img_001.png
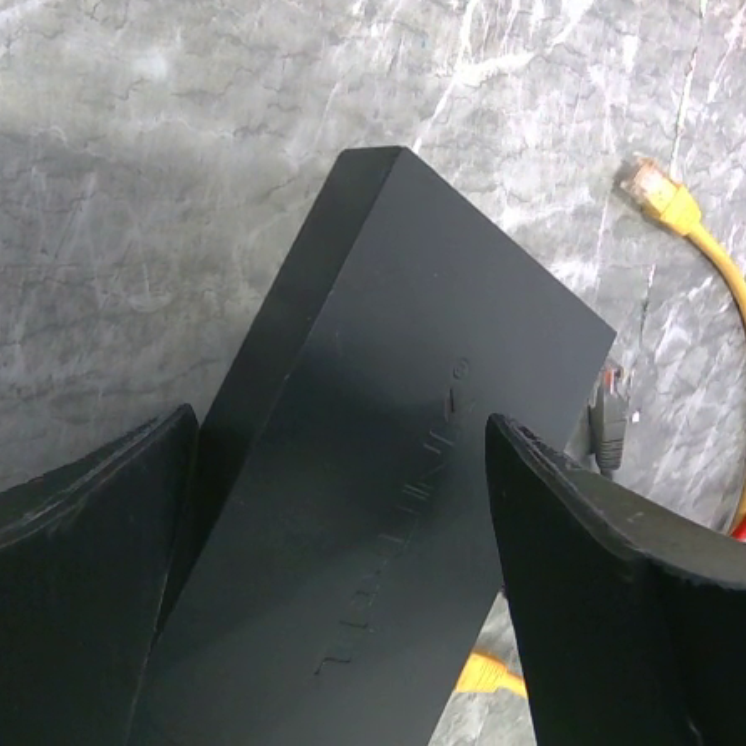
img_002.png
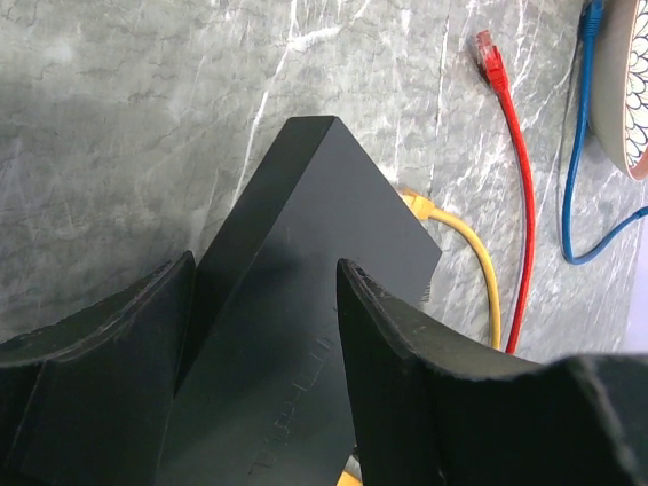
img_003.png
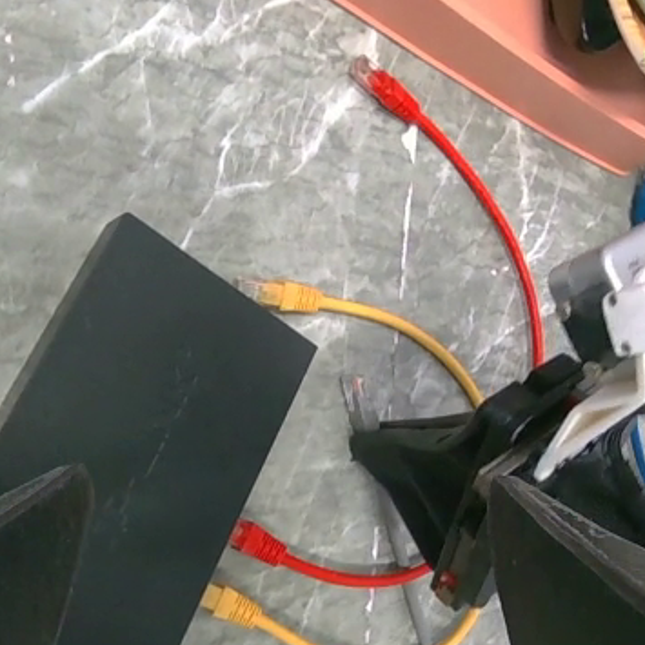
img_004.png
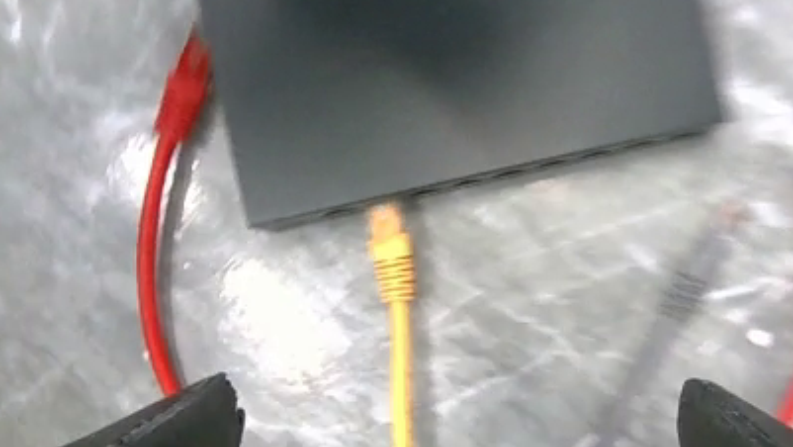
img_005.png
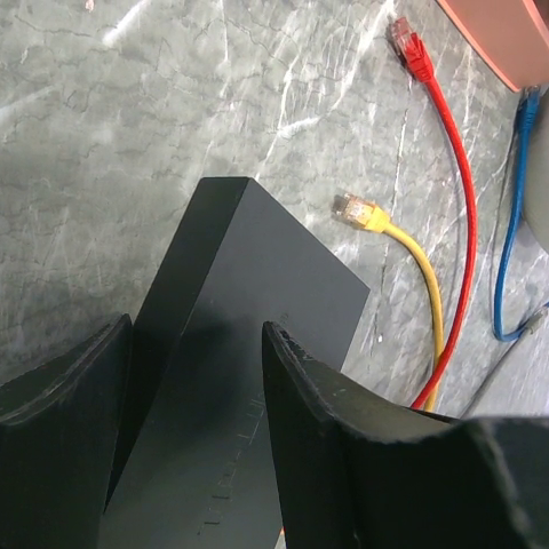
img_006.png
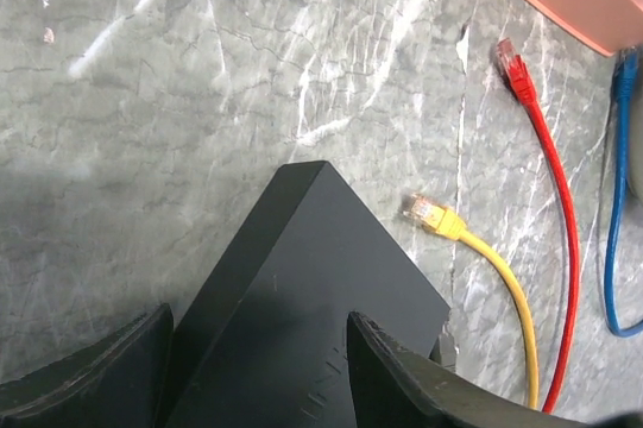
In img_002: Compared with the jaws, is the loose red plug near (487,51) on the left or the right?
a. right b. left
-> a.
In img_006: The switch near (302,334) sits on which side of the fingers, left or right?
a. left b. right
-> b.
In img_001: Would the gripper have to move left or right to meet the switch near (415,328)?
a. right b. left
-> a.
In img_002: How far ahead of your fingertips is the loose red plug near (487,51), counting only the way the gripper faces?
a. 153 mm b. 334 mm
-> a.
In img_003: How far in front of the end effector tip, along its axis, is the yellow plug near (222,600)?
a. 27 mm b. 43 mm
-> b.
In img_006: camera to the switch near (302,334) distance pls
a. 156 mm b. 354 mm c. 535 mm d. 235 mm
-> a.
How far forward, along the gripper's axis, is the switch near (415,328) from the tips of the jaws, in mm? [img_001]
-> 19 mm
